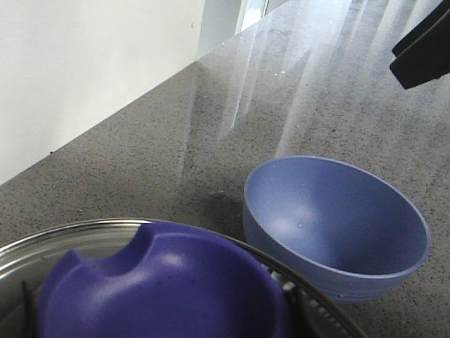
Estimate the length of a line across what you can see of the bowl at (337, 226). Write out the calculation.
Physical size ≈ 15.0 cm
Opposite edges: (254, 170), (410, 275)
Apparent size = sqrt((410 - 254)^2 + (275 - 170)^2) = 188 px
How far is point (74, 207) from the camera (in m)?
0.414
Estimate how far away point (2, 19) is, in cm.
35.4
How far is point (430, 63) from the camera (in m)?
0.263
